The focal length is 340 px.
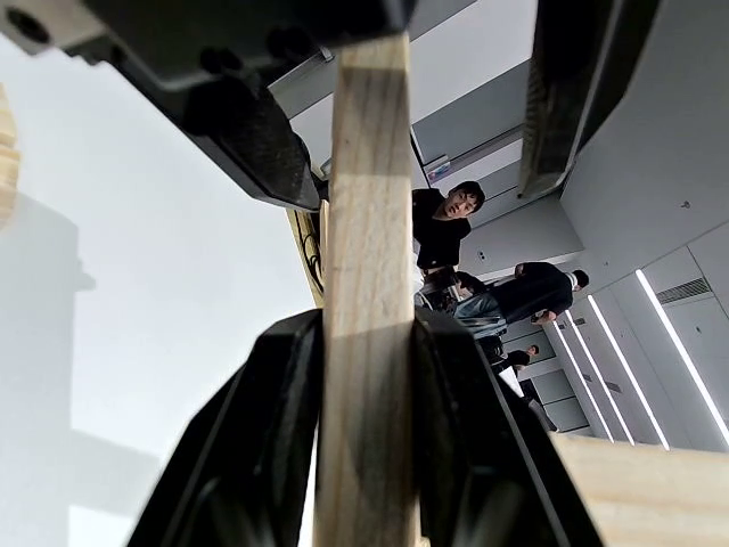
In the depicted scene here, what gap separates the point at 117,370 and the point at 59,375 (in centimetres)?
2.7

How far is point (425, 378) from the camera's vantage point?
74 mm

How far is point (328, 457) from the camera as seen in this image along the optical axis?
77mm

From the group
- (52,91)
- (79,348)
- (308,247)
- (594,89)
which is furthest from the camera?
(308,247)

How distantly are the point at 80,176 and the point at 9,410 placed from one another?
139 millimetres

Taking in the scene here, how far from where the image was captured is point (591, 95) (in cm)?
7.0

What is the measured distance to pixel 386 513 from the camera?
76 millimetres

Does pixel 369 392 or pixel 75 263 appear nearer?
pixel 369 392

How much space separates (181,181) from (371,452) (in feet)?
0.951

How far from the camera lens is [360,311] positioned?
86 millimetres

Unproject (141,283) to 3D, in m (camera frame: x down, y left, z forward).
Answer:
(-0.006, 0.139, 0.215)

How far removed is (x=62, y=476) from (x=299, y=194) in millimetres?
152

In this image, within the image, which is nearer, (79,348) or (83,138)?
(79,348)

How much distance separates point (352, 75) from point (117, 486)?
0.198m

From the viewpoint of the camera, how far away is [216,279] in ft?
0.910

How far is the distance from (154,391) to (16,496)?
7.2cm

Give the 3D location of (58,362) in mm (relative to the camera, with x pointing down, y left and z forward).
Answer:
(32, 140, 158)

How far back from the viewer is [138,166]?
0.251m

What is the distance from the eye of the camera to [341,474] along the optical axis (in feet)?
0.251

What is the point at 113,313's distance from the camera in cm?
19.0

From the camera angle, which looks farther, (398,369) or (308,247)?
(308,247)

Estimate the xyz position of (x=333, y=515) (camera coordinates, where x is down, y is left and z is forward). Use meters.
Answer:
(0.048, 0.007, 0.075)

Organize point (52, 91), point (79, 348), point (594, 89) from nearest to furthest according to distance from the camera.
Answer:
point (594, 89)
point (79, 348)
point (52, 91)
